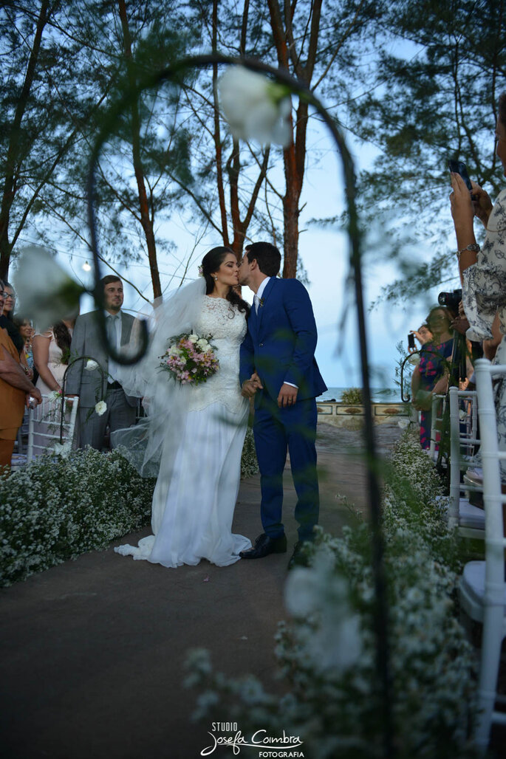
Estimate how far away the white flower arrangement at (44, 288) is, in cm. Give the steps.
Endpoints: (19, 255), (78, 313)
Actual span: about 9.3 cm
Span in pixels = sqrt((78 - 19)^2 + (313 - 255)^2) = 83 px
Focal length: about 540 px
Distance from the camera = focal length * actual span / span in pixels = 540 * 9.3 / 83 = 60.5 cm
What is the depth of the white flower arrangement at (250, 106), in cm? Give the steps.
Endpoints: (243, 67), (244, 141)
Actual span: about 10.5 cm
Span in pixels = sqrt((244 - 243)^2 + (141 - 67)^2) = 74 px
Distance from the camera = focal length * actual span / span in pixels = 540 * 10.5 / 74 = 76.6 cm
